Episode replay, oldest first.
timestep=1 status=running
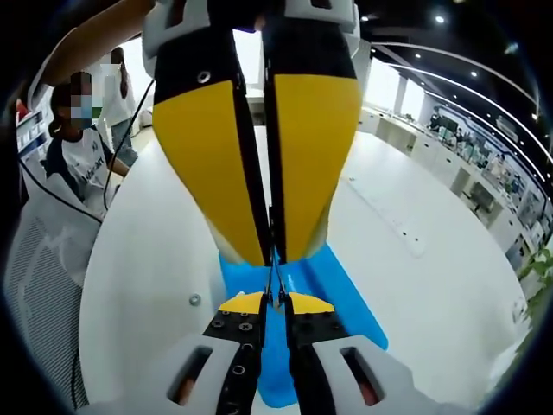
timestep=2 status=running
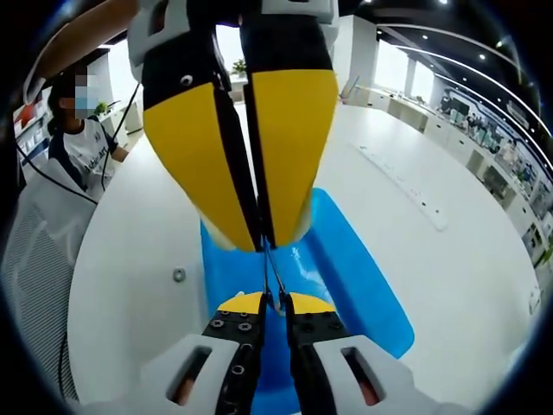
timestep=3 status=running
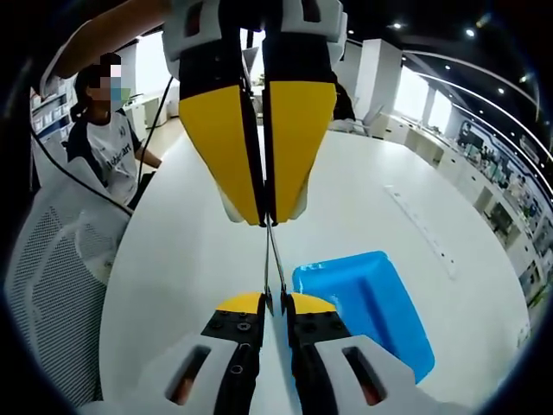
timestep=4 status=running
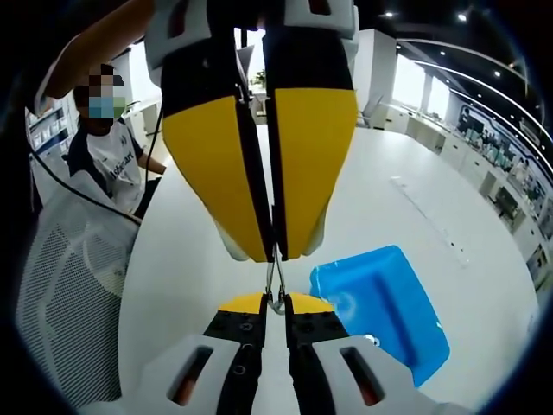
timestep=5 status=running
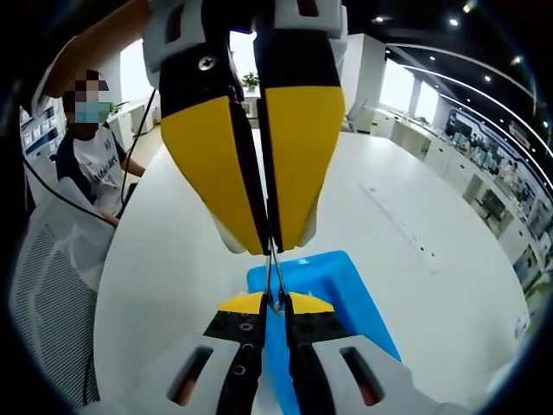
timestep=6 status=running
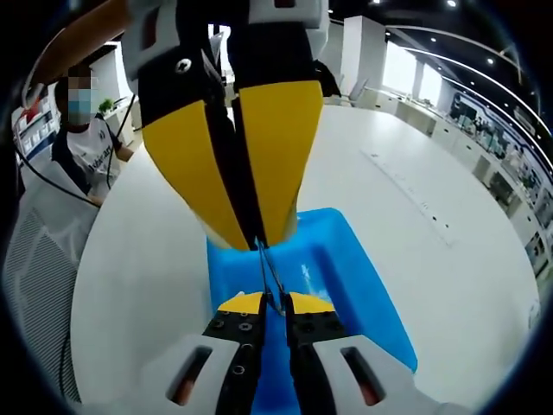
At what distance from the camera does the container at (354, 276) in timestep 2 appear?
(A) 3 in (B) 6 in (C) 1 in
(B)
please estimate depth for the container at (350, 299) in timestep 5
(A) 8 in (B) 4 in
(A)
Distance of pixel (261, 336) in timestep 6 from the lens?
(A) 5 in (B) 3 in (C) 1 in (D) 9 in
(B)
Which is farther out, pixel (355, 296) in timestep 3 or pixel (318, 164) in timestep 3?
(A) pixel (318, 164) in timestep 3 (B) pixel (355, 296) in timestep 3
(A)
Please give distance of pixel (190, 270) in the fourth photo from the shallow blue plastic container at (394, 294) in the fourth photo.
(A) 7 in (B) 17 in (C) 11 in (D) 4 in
(C)
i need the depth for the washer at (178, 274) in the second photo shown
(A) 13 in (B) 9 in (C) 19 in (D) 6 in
(D)
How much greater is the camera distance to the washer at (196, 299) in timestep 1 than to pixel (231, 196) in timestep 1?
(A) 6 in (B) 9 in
(A)
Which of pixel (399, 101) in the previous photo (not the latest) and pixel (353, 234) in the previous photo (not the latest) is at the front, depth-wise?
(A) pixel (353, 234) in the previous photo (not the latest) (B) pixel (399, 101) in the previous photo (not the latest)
(A)
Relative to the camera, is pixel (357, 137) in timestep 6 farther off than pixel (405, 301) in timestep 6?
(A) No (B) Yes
(B)
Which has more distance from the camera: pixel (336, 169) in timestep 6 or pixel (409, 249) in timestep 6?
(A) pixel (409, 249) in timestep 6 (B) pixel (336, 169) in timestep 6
(B)
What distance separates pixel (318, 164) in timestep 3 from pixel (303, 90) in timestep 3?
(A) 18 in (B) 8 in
(A)
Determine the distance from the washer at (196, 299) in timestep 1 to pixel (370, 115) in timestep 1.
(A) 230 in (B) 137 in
(B)
